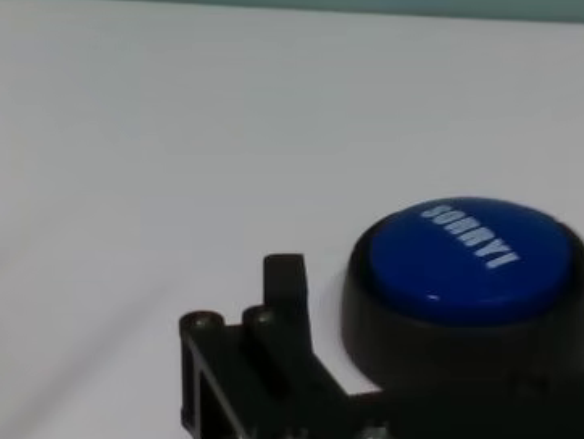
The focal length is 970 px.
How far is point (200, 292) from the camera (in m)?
0.380
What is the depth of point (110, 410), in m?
0.323
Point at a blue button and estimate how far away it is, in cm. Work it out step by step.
Pixel: (454, 262)
Endpoints: (368, 261), (571, 261)
Apparent size = 571 - 368 = 203 px
True size ≈ 6.2 cm
Depth = focal length · true size / apparent size = 970 · 6.2 / 203 = 29.6 cm
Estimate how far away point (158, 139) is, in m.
0.516
